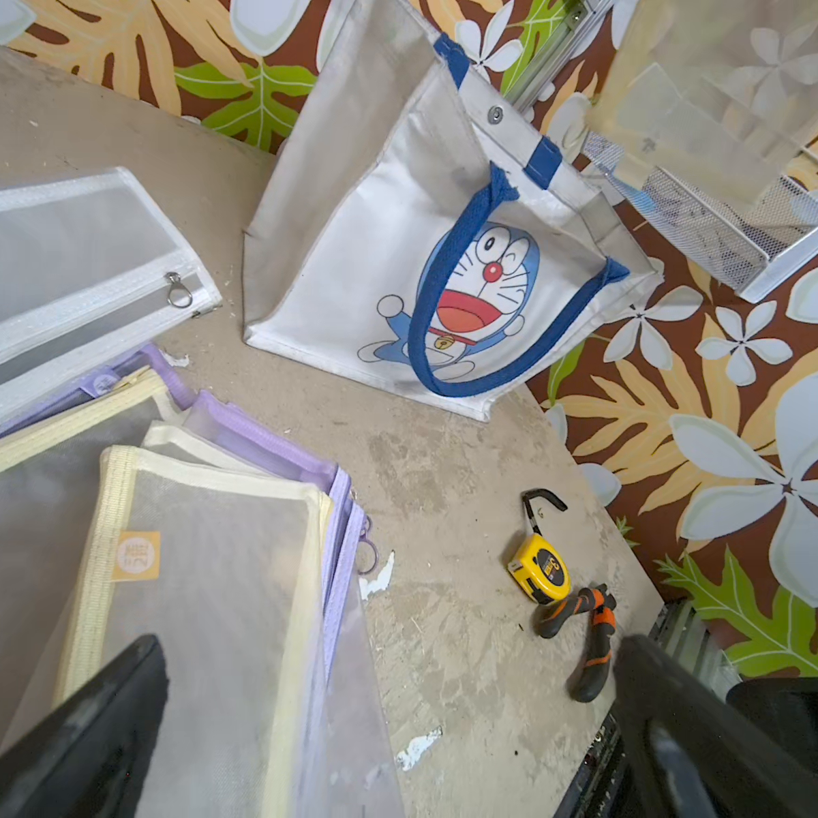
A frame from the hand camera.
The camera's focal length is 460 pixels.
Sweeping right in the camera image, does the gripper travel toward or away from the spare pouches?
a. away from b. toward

a

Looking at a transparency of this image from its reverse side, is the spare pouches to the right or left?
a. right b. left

a

